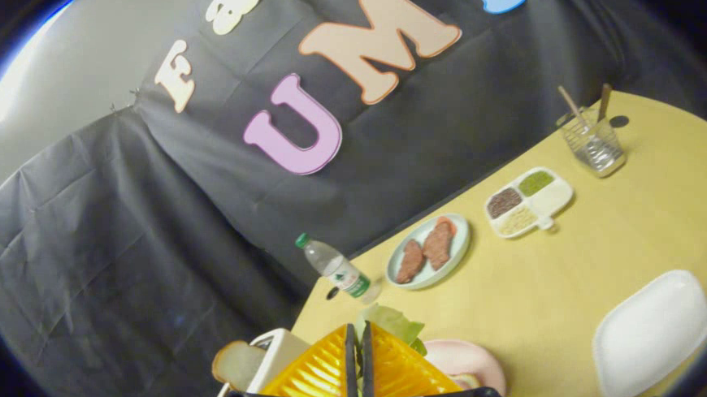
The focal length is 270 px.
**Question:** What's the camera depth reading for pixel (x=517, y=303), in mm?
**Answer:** Roughly 281 mm from the viewpoint.

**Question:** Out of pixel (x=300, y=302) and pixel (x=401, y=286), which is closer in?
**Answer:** Looks like pixel (x=401, y=286).

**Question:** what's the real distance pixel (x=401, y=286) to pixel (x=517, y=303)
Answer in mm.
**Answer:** 245 mm

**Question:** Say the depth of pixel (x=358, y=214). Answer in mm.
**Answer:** About 892 mm from the camera.

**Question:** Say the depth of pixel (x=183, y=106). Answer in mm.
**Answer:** It's roughly 878 mm from the lens.

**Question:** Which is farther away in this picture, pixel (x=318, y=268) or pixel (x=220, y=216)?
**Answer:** Probably pixel (x=220, y=216).

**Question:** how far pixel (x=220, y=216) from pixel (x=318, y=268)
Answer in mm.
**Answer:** It comes to 655 mm.

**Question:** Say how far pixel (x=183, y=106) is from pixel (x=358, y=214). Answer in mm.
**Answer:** Roughly 884 mm in a straight line.

